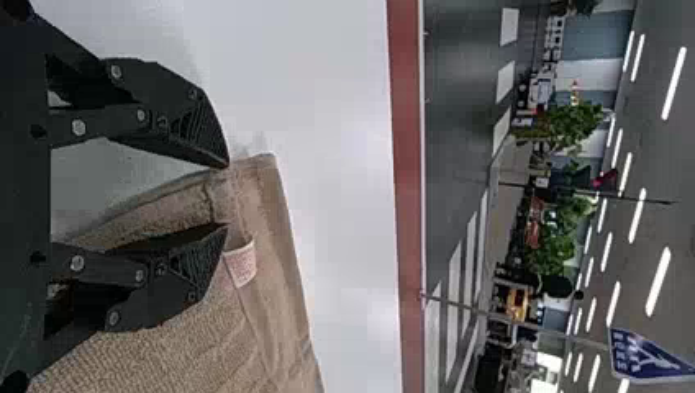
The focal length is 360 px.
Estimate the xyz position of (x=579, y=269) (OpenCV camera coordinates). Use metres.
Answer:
(7.985, 2.567, 12.124)

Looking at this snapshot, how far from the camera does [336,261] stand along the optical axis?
0.339 metres

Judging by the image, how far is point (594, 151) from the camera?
37.745 feet

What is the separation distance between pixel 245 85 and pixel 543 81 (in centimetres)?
963.0

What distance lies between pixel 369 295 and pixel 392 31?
217.6cm

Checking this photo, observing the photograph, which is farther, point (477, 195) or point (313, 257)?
point (477, 195)

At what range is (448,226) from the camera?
4.107 meters

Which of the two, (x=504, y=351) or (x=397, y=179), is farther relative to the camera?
(x=504, y=351)

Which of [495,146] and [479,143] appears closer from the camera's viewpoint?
[479,143]

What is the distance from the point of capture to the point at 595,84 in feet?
39.171

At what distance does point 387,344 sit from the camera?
0.494 metres

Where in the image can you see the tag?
[241, 262]

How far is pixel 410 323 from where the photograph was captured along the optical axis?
134.33 inches

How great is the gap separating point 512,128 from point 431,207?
5.607 meters

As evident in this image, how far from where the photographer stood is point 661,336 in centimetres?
512.2

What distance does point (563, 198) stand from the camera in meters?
11.645

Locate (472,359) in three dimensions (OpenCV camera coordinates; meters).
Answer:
(2.672, 3.515, 7.526)

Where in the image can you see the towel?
(279, 326)

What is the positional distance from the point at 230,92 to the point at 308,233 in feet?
0.433
